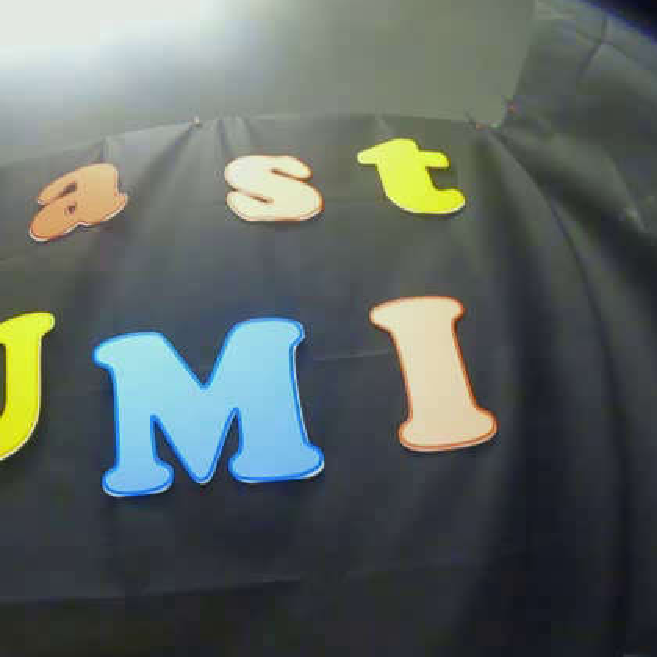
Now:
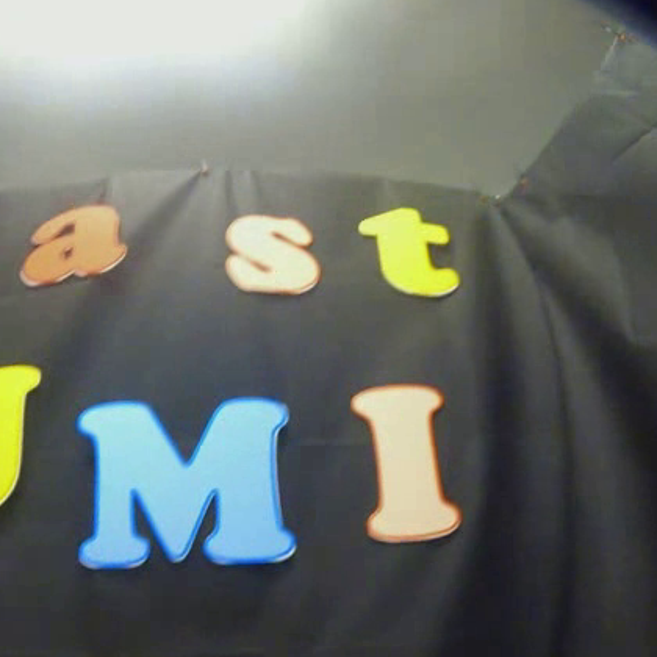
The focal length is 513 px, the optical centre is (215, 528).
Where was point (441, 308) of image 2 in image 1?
[451, 225]
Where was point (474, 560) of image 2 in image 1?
[517, 467]
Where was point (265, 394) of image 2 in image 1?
[279, 314]
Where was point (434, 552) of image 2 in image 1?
[472, 461]
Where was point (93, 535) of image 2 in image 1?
[115, 464]
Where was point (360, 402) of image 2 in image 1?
[378, 315]
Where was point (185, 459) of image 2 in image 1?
[203, 381]
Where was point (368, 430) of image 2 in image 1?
[390, 342]
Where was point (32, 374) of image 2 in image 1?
[46, 319]
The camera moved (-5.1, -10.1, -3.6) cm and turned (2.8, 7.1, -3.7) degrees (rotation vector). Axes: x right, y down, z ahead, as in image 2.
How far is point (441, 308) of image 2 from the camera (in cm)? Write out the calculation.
In image 1: (451, 225)
Lens distortion: too large to triangulate
Depth: about 82.1 cm
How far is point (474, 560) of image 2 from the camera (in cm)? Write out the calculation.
In image 1: (517, 467)
Lens distortion: too large to triangulate
Depth: about 78.9 cm
